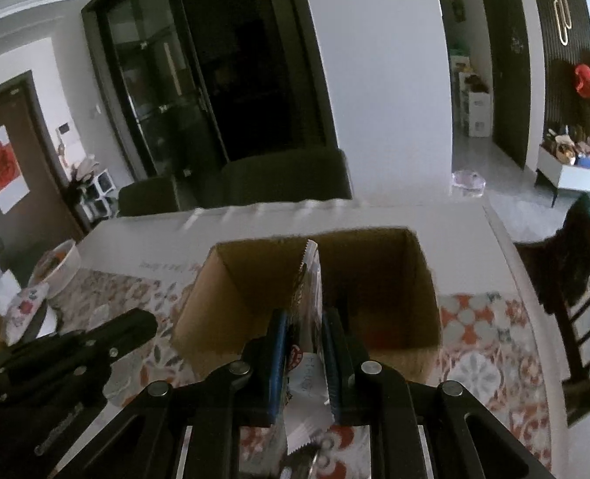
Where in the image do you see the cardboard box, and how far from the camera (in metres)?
(251, 287), 0.353 metres

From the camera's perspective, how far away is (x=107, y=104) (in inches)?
56.03

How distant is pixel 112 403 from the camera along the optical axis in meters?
0.31

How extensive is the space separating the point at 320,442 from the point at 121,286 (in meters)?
0.57

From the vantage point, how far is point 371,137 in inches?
48.52

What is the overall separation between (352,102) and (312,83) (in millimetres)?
249

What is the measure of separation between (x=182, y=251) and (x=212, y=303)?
0.37m

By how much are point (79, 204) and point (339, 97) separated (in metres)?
2.17

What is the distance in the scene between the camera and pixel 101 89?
4.422ft

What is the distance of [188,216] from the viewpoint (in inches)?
30.10

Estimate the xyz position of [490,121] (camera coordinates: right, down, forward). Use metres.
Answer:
(2.352, -1.444, 2.406)

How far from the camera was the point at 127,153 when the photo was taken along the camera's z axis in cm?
166.7

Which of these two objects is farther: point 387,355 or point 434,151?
point 434,151

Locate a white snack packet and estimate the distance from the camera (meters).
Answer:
(306,373), 0.091 meters

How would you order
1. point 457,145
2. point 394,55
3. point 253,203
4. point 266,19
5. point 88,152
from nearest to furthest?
point 253,203, point 394,55, point 266,19, point 88,152, point 457,145

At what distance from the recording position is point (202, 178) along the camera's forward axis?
1806 mm

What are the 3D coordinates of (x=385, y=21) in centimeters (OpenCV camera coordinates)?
(38.5, -96.5, 84.9)

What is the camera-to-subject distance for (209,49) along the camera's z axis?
122.4cm

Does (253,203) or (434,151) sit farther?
(434,151)
